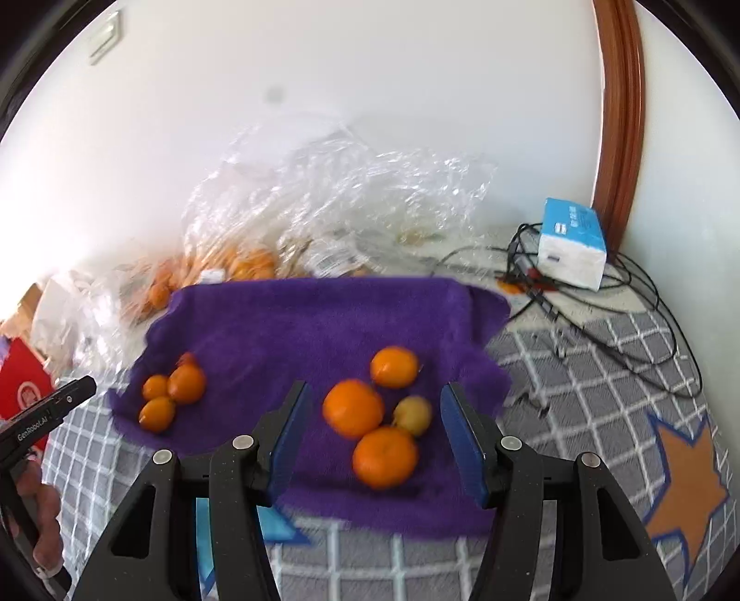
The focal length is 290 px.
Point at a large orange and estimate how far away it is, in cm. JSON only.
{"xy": [386, 456], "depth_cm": 16.1}
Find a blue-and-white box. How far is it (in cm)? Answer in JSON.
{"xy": [571, 253], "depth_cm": 26.6}
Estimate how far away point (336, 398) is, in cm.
18.7
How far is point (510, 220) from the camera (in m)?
0.403
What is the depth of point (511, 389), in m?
0.209
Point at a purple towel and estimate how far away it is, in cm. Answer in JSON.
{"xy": [258, 336], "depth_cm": 28.5}
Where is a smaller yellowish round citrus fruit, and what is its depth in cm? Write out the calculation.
Position in the image: (394, 366)
Edge pixels: (370, 367), (418, 367)
Apparent span = 418 - 370 = 48 px
Physical span ≈ 3.8 cm
Depth = focal length * physical span / apparent span = 290 * 3.8 / 48 = 23.0 cm
